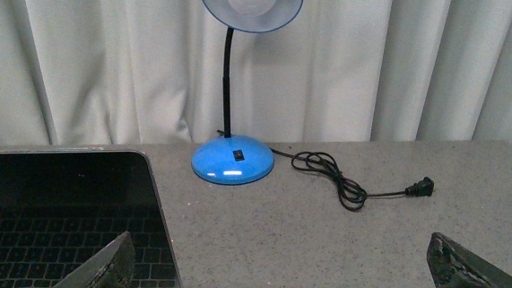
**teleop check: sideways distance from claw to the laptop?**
left 0.156 m

